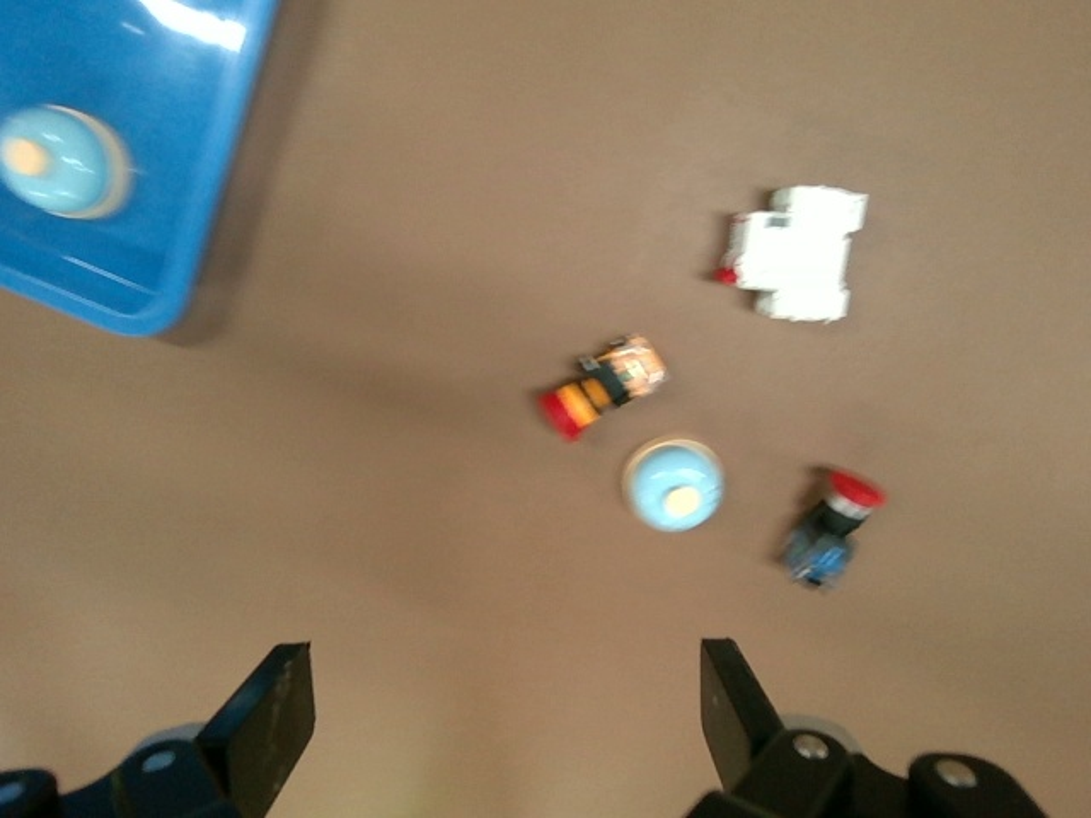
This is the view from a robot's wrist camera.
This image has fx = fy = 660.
1. Suppose the photo fades out column by column, beginning on the right. Is the white breaker gone before the middle of the picture?
(A) no (B) yes
B
2. Which is safer from a crop that removes the bottom part of the photo, the white breaker or the blue bell?
(A) the blue bell (B) the white breaker
B
3. If only the right half of the picture were blacked out, would the white breaker be mostly blacked out too?
(A) no (B) yes
B
4. If the picture loses rows of pixels from its bottom, does the white breaker outlast the blue bell?
(A) yes (B) no
A
